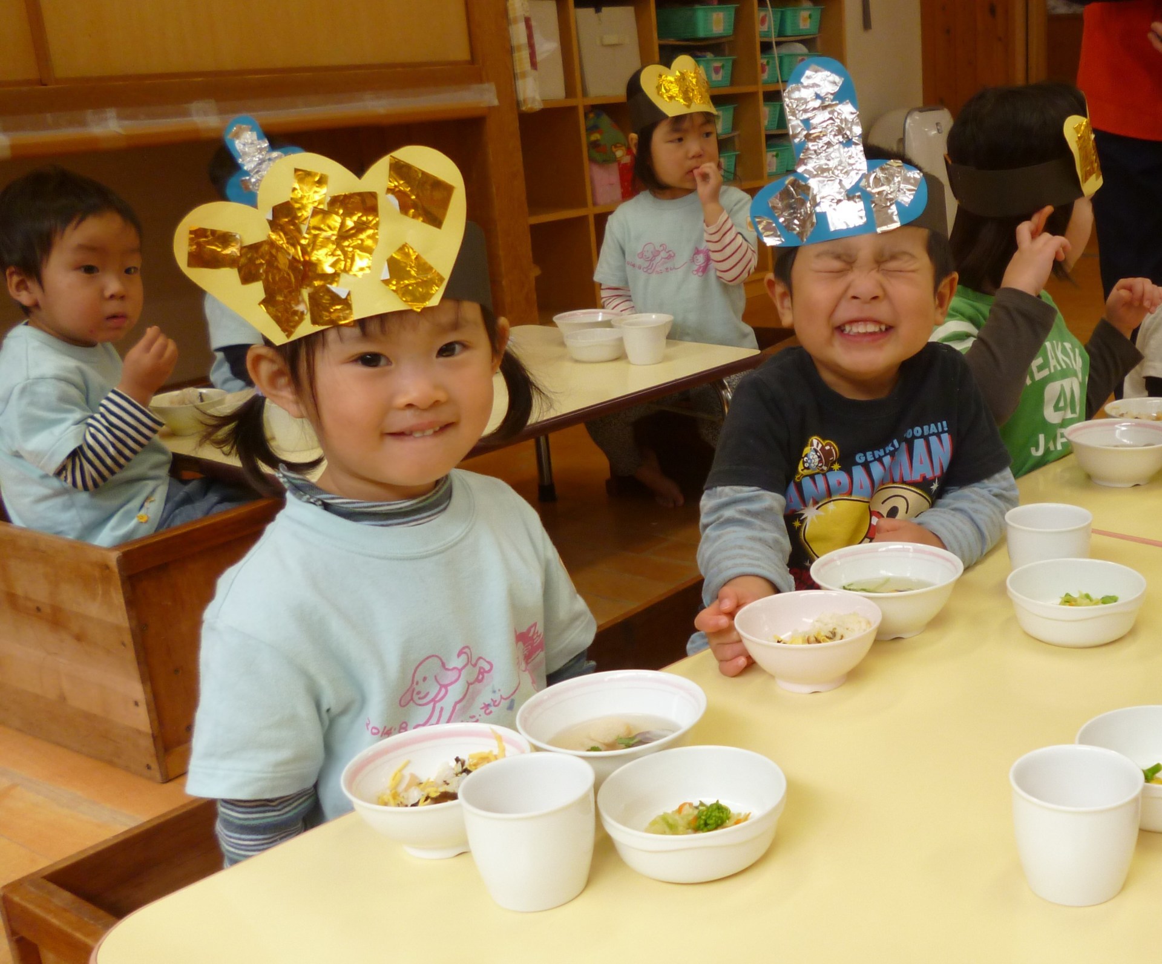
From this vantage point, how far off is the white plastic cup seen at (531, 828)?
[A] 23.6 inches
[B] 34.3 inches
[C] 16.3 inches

[B]

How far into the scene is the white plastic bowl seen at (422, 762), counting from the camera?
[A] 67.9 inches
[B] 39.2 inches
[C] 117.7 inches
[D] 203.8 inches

[B]

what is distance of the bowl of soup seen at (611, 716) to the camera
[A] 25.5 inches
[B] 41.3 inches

[B]

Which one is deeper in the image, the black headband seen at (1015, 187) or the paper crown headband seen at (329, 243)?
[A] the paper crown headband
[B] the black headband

[B]

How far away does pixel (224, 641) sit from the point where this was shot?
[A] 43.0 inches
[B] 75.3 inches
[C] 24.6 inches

[A]

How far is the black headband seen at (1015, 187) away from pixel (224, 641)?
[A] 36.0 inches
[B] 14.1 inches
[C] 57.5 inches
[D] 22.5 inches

[A]

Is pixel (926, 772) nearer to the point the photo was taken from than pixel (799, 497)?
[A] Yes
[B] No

[A]

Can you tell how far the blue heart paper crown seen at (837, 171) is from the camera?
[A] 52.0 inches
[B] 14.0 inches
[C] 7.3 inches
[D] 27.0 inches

[A]

